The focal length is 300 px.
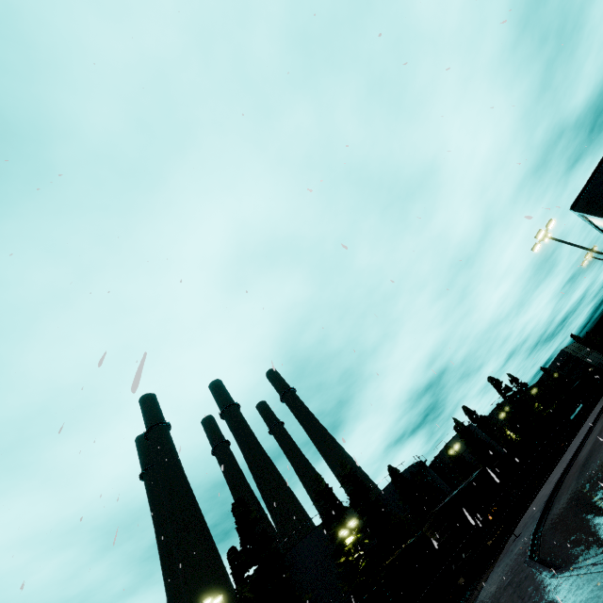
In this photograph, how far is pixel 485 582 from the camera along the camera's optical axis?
68.4 ft

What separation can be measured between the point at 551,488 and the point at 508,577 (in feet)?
46.3

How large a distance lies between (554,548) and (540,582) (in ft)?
14.5

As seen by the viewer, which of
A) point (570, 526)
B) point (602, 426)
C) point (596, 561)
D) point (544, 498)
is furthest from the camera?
point (602, 426)

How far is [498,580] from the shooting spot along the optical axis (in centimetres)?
1767

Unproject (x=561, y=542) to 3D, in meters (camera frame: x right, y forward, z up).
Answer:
(12.11, 14.07, -11.23)

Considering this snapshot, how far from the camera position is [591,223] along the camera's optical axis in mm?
20703

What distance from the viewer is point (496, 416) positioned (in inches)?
3012

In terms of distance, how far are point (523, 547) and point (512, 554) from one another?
2377mm

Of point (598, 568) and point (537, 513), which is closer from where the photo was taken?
point (598, 568)

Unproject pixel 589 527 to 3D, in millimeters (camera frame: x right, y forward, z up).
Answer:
(11695, 12250, -9168)

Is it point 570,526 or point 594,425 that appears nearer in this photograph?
point 570,526

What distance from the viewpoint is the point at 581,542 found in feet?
38.5

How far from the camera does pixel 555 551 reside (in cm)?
1376

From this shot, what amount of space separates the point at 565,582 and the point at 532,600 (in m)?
2.26

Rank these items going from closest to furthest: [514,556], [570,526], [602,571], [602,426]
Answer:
[602,571] → [570,526] → [514,556] → [602,426]

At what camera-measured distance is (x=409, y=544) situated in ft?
92.2

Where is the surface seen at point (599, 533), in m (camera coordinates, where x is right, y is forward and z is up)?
(10.69, 10.80, -8.32)

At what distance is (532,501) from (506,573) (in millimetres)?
20140

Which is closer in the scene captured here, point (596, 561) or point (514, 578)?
point (596, 561)

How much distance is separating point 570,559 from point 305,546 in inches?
1296

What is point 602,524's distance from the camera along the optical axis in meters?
11.2

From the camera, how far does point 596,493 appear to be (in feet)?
49.0
